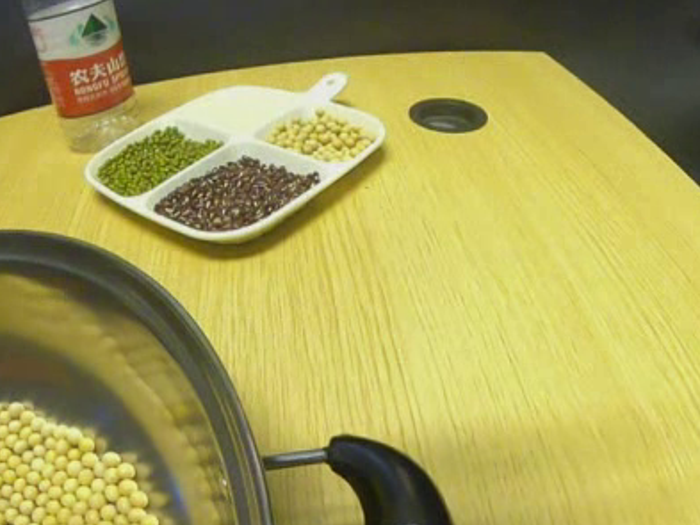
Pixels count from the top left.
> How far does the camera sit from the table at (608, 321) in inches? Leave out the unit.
9
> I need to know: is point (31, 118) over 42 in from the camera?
no
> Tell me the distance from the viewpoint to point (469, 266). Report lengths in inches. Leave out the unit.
11
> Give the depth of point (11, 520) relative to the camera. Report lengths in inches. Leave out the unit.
7
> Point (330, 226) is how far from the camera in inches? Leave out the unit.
12
